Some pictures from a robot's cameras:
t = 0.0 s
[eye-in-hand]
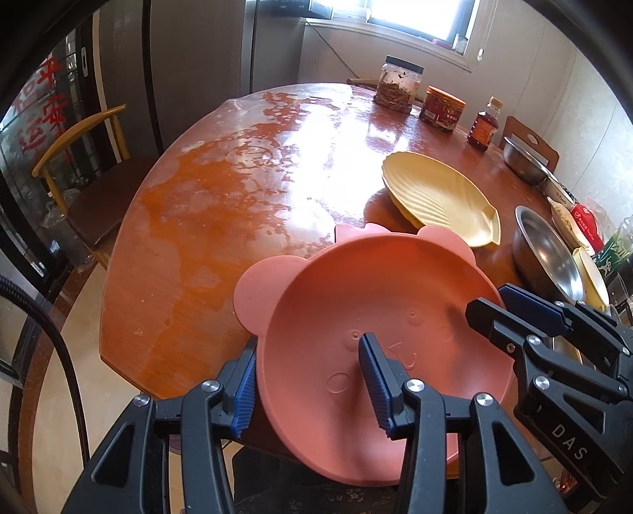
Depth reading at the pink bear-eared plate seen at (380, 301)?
0.143 meters
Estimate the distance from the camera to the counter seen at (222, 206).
0.187 meters
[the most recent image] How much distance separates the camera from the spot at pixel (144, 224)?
0.165 meters
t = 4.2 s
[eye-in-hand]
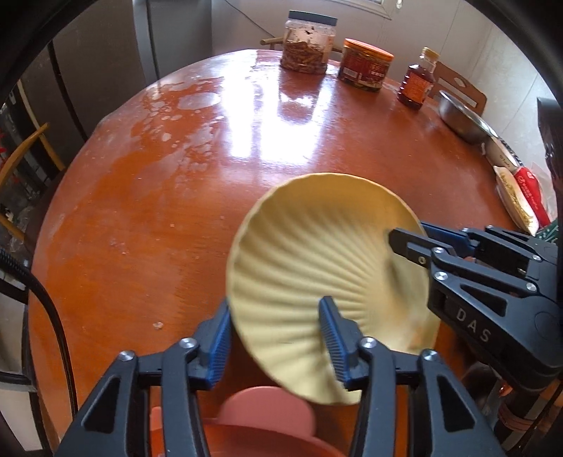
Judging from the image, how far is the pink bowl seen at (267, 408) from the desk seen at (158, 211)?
0.158 meters
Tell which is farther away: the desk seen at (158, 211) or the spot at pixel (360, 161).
the spot at pixel (360, 161)
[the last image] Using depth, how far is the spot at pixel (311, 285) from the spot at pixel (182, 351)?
0.089 meters
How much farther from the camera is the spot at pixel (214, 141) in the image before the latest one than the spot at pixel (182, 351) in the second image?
0.181 meters
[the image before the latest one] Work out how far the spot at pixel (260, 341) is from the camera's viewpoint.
0.103 meters
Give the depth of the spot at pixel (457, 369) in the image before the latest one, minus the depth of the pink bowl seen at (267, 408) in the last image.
0.040 meters
